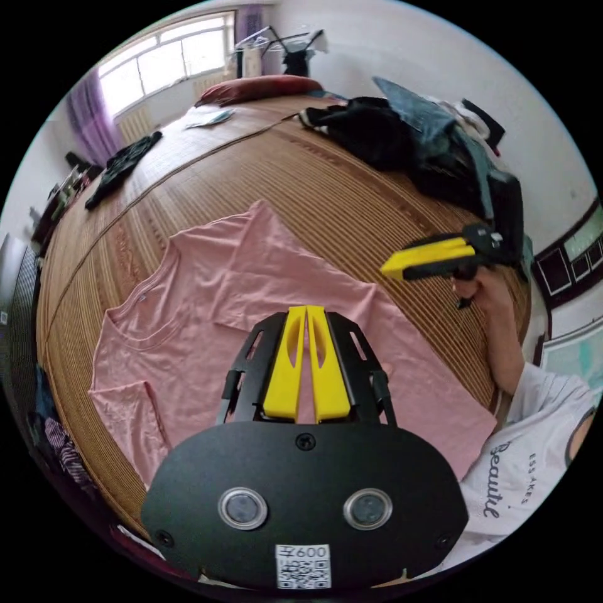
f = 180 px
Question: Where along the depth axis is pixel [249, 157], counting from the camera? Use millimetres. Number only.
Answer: 419

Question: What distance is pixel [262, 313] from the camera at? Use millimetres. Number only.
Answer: 292

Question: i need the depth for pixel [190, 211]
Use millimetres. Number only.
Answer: 353

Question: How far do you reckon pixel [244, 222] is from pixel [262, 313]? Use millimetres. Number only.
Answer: 213

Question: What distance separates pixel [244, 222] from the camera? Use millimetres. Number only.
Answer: 346

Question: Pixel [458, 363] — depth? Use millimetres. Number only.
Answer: 293

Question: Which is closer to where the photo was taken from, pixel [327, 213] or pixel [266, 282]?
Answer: pixel [266, 282]

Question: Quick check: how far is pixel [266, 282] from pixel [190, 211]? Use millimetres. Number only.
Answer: 302

